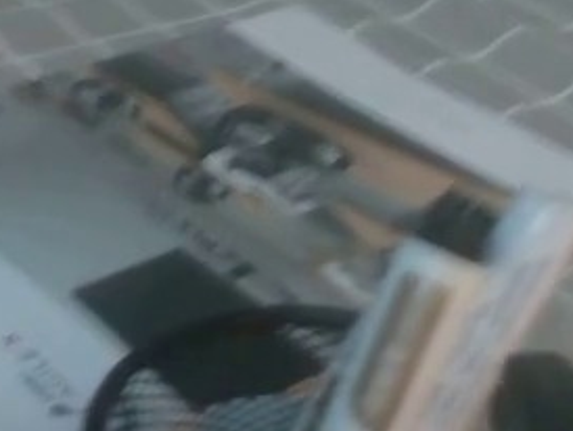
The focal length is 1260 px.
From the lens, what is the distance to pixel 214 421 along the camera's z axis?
26.6 cm

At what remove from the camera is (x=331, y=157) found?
0.513 metres

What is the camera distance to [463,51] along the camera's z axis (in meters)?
0.617

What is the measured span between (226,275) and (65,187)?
7.8 centimetres

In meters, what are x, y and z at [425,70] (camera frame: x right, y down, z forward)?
(0.065, -0.068, 0.596)

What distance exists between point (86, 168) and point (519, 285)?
10.79 inches

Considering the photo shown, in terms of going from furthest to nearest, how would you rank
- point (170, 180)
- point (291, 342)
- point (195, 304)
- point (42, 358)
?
point (170, 180) > point (195, 304) > point (42, 358) > point (291, 342)

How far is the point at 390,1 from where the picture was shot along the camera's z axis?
2.156 feet

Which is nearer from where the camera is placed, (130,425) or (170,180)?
(130,425)

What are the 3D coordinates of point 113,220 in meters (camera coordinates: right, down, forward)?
(-0.063, 0.002, 0.456)

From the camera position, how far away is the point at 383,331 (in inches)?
9.42

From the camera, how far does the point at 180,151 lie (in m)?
0.504

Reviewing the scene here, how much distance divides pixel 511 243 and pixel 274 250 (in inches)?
8.62

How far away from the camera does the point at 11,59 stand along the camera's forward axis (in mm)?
556

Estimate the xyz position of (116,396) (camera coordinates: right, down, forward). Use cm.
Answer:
(-3.3, 3.5, 24.3)

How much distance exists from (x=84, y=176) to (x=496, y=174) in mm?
167

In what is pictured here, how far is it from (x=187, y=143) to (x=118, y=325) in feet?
0.401

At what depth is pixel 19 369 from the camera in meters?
0.384

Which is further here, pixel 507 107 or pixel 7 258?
pixel 507 107

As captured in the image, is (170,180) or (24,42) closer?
(170,180)

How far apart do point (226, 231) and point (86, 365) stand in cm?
9.1

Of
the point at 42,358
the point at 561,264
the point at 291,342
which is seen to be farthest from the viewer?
the point at 42,358

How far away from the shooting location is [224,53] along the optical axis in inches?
22.98
